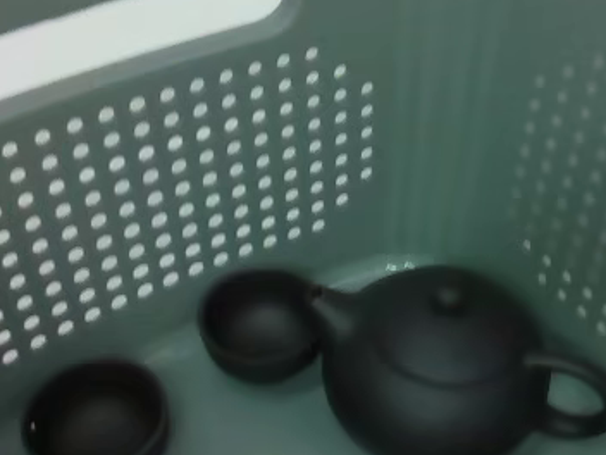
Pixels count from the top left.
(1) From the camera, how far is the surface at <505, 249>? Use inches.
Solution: 16.3
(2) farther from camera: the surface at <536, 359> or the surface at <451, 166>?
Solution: surface at <451, 166>
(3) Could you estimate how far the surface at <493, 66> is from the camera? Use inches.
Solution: 14.7
